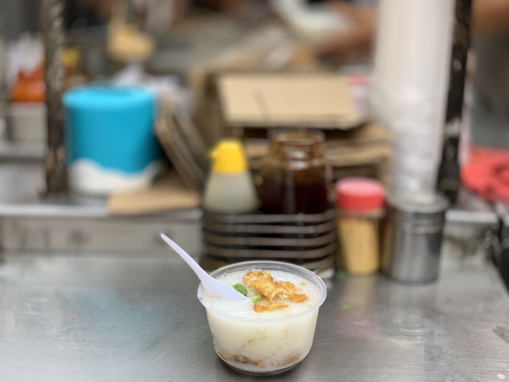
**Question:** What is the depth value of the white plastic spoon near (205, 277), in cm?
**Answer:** It's 79.9 centimeters away.

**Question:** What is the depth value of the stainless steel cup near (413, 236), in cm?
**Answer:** It's 95.9 centimeters away.

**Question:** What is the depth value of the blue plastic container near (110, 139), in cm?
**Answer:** It's 105.5 centimeters away.

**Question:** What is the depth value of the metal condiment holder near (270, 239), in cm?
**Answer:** It's 95.7 centimeters away.

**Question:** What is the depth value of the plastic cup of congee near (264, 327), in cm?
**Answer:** It's 77.3 centimeters away.

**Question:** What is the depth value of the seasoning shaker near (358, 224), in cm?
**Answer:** It's 97.9 centimeters away.

